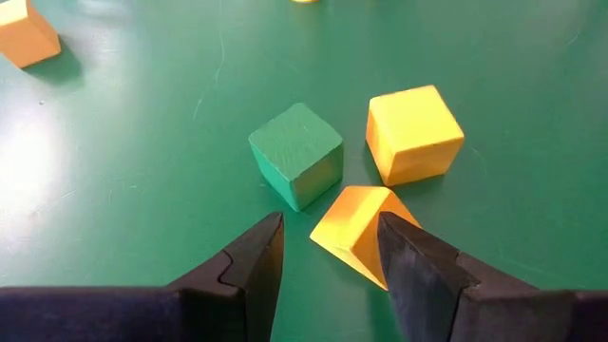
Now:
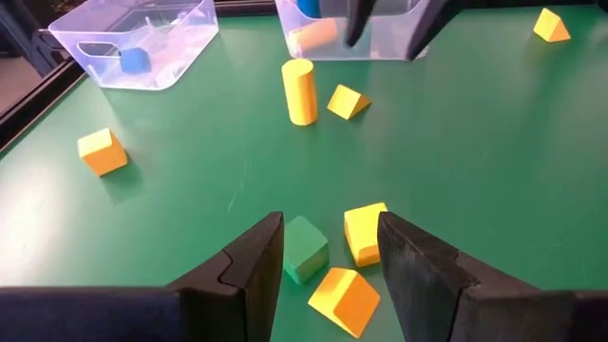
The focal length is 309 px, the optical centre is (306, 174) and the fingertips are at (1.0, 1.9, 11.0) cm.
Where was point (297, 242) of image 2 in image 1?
[294, 143]
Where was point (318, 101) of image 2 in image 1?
out of view
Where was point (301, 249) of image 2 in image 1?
[300, 153]
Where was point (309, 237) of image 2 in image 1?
[312, 135]
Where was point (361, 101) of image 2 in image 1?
out of view
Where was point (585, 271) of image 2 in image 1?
out of view
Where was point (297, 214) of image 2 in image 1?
[297, 101]
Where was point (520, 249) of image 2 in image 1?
out of view
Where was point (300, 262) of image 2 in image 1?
[298, 172]
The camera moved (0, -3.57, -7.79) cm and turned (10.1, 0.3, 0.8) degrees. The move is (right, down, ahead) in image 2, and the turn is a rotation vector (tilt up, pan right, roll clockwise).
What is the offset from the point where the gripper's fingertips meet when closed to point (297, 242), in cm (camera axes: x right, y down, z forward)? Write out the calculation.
Same point in image 1: (294, 143)
Lens distortion: small
With the camera's turn undone = (294, 143) rotated by (-10.1, -0.3, -0.8) degrees = (292, 198)
Disparity in y = 198 - 242 = -44 px
Pixels from centre = 198 - 174 = 24 px
Depth = (focal length * move down - pixels from centre * move ahead) / disparity = (309 * (-3.57) - 24 * (-7.79)) / (-44) = (-1103.13 - (-186.96)) / (-44) = -916.17 / (-44) = 20.8 cm
Right of the camera = (x - centre x) * depth / focal length = (297 - 306) * 20.8 / 309 = -0.6 cm
Down from the camera = (y - centre y) * depth / focal length = (242 - 174) * 20.8 / 309 = 4.6 cm
From the fingertips = (right, down, depth) - fingertips = (-0.6, 4.6, 20.8) - (1.0, 1.9, 11.0) = (-1.6, 2.7, 9.8) cm
If I closed now, would that point be between the fingertips? no
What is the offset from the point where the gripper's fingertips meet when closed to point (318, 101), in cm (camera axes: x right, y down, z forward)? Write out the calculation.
Same point in image 1: out of view, so can't triangulate
Depth by eye ≈ 35.0 cm
Right of the camera = (x - centre x) * depth / focal length = (318 - 306) * 35.0 / 309 = 1.4 cm
Down from the camera = (y - centre y) * depth / focal length = (101 - 174) * 35.0 / 309 = -8.3 cm
From the fingertips = (right, down, depth) - fingertips = (1.4, -8.3, 35.0) - (1.0, 1.9, 11.0) = (0.4, -10.2, 24.0) cm
If I closed now, would that point be between the fingertips? no
